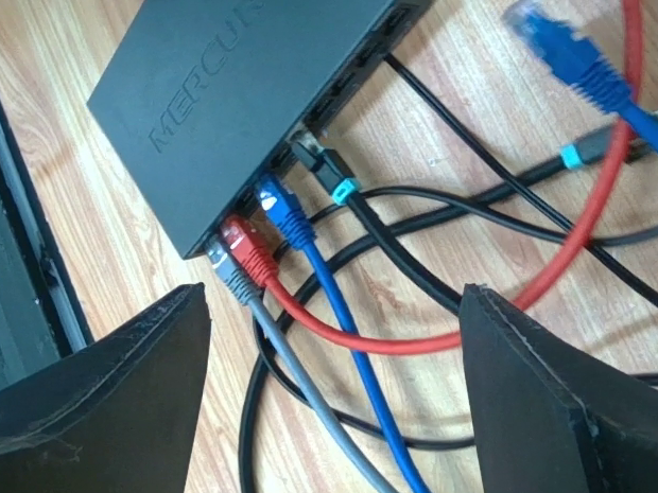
- What distance is the grey plug at (230, 271) from the camera at?
- 31.4 cm
- What distance separates the loose blue plug at (557, 45) from the camera?
- 19.3 cm
- Which lies at a shorter distance from the camera: the black green-banded plug at (317, 163) or point (117, 71)?
- The black green-banded plug at (317, 163)
- How far does point (583, 224) lie from the point of view of this shot?
- 22.0 cm
